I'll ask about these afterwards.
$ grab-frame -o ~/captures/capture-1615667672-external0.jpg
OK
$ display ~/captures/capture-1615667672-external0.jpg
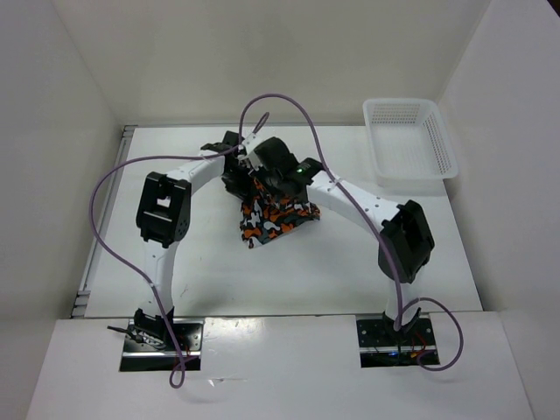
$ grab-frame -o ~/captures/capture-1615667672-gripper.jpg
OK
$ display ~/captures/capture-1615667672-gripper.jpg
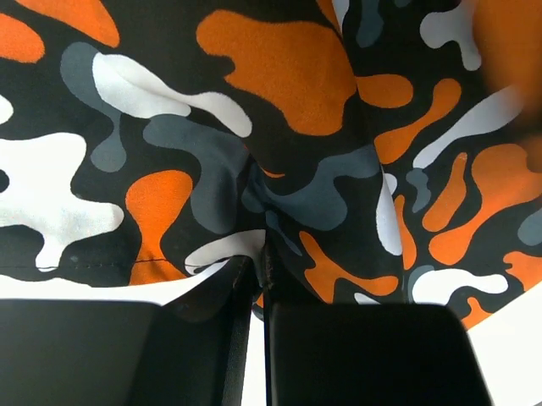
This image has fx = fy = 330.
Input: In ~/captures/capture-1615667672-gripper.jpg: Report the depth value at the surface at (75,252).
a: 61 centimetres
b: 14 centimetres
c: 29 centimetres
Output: b: 14 centimetres
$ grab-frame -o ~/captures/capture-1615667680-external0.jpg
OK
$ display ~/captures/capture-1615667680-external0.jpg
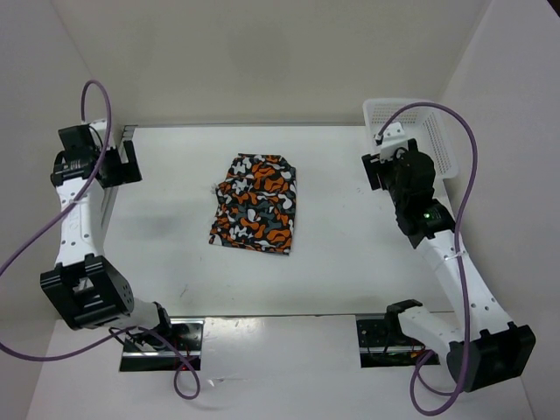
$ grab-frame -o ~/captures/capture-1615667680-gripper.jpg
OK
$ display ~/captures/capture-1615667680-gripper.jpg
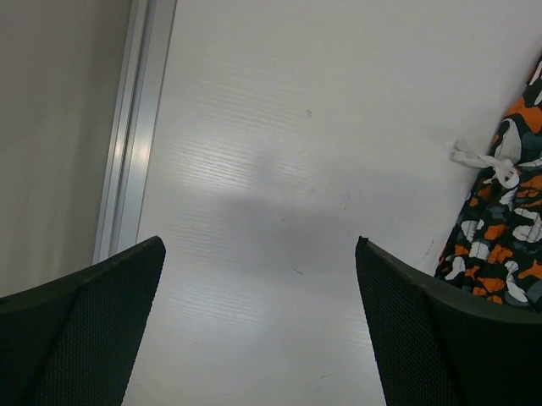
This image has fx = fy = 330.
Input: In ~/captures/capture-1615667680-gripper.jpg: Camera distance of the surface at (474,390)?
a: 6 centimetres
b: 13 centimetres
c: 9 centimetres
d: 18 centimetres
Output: a: 6 centimetres
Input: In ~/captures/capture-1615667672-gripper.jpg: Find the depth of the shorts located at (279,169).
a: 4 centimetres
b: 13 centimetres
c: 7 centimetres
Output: b: 13 centimetres
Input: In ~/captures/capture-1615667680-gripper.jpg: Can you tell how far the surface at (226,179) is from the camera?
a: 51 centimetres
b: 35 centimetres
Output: b: 35 centimetres
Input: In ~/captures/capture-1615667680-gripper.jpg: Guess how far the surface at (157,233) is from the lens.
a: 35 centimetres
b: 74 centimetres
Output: a: 35 centimetres
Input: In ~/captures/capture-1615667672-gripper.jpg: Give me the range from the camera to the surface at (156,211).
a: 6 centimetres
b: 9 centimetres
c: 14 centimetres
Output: c: 14 centimetres
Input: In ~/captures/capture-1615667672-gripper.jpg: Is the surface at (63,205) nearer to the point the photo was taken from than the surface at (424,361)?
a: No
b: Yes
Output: a: No
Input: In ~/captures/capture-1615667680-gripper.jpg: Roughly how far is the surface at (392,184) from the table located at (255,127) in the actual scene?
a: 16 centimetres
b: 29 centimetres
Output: a: 16 centimetres
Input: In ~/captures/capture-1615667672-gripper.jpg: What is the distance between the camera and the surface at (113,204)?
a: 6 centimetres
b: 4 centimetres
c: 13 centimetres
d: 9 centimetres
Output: c: 13 centimetres
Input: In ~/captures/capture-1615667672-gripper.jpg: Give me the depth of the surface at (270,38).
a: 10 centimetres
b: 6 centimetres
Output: a: 10 centimetres
